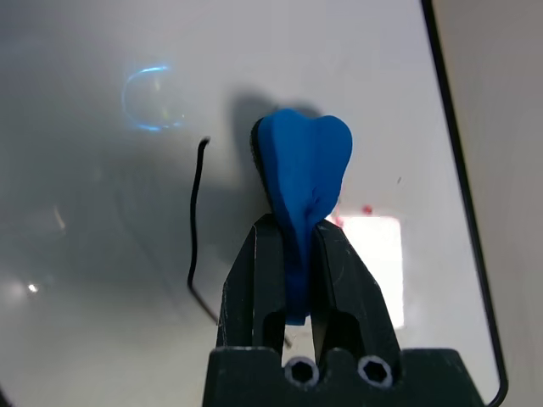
how far between the whiteboard located at (111, 280) and the eraser located at (301, 170)
(A) 0.9 inches
(B) 3.4 inches
(C) 0.4 inches
(D) 1.7 inches
B
Please tell me whether pixel (508, 221) or pixel (12, 263) is farther from the camera.
(A) pixel (12, 263)
(B) pixel (508, 221)
B
Can you tell how far the whiteboard located at (111, 280) is from the camera?
(A) 5.1 inches
(B) 2.8 inches
(C) 9.5 inches
(D) 1.5 inches
A
